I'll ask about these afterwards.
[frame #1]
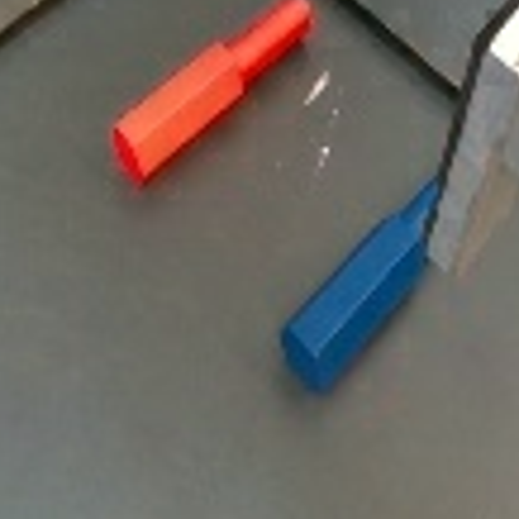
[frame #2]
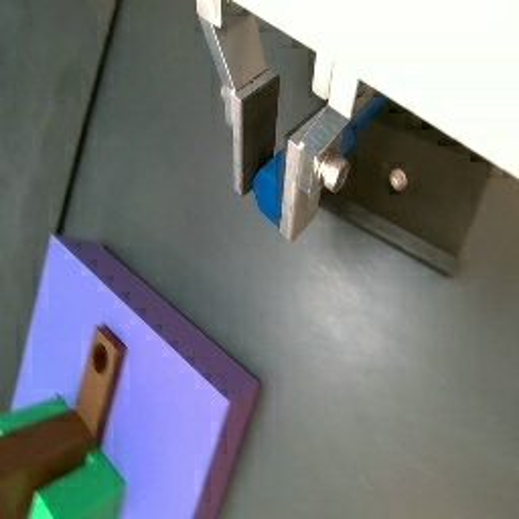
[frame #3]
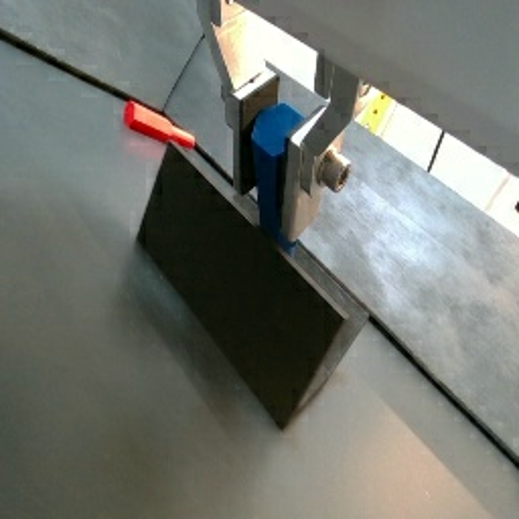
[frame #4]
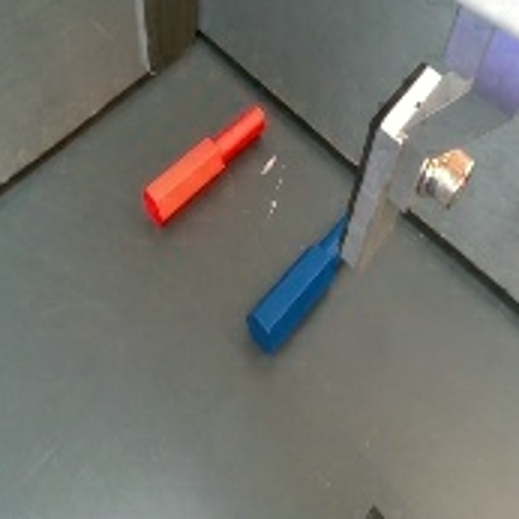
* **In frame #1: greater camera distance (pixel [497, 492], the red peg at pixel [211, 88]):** The red peg at pixel [211, 88]
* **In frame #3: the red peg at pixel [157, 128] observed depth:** 38.0 centimetres
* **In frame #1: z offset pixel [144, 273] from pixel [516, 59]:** 18.4 centimetres
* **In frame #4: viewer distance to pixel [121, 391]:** 26.3 centimetres
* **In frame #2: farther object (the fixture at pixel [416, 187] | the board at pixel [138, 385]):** The board
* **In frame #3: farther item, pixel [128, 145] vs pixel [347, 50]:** Pixel [128, 145]
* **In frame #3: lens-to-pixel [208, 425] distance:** 12.1 centimetres
